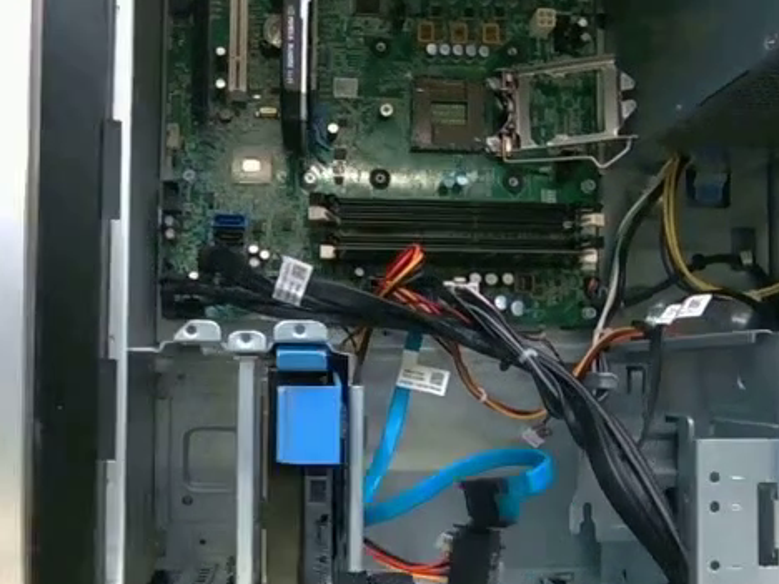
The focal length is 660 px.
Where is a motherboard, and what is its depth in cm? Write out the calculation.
Location: (375, 100)
Endpoints: (167, 120), (616, 136)
Size in pixels = √((616 − 167)² + (136 − 120)²) = 449 px
Real size ≈ 24.5 cm
Depth = focal length × real size / size in pixels = 660 × 24.5 / 449 = 36.0 cm
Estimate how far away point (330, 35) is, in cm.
37.5
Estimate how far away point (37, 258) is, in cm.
20.5
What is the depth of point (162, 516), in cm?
37.4
